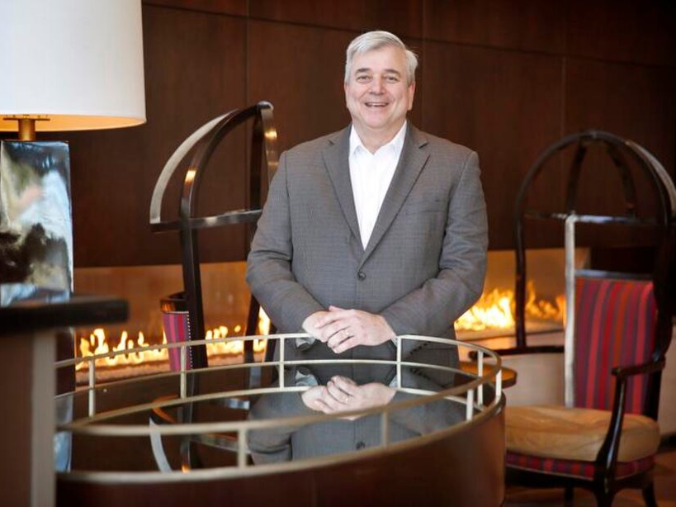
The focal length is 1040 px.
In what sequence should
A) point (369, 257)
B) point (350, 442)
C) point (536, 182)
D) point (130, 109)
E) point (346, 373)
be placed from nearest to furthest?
point (350, 442), point (346, 373), point (369, 257), point (130, 109), point (536, 182)

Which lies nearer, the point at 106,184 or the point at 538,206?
the point at 106,184

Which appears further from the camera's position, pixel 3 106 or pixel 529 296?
pixel 529 296

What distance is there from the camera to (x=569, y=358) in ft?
14.2

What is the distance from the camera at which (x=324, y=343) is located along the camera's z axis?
2.19 m

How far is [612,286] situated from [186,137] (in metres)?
1.93

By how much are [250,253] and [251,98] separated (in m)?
2.45

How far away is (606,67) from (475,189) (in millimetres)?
4344

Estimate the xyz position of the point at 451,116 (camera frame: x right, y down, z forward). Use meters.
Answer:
(0.62, -0.74, 5.65)

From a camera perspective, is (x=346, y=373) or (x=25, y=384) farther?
(x=346, y=373)

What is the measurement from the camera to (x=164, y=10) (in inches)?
174

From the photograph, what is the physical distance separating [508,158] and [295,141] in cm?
153

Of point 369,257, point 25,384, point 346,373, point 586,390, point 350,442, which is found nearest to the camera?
point 25,384

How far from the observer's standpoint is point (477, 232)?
2.40 metres

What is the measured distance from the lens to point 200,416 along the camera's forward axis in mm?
1445

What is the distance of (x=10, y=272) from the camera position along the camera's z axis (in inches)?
107

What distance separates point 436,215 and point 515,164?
3685 mm

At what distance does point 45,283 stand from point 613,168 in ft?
15.1

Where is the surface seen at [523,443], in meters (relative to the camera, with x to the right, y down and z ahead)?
(0.67, 0.68, 3.73)

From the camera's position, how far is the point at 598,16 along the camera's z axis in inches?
251

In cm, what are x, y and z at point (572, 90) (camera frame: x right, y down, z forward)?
(142, -99, 626)

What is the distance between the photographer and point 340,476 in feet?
4.01

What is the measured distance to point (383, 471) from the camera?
1257 millimetres
